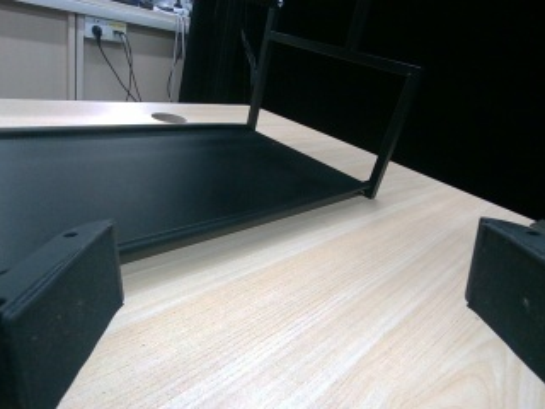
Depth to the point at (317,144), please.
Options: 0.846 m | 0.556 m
0.556 m
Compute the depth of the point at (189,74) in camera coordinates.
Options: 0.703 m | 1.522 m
1.522 m
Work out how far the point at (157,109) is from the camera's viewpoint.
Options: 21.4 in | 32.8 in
21.4 in
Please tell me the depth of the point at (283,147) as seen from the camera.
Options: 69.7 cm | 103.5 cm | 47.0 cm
47.0 cm
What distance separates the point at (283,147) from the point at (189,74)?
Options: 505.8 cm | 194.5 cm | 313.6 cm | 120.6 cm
120.6 cm
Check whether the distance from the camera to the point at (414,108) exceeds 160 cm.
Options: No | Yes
No
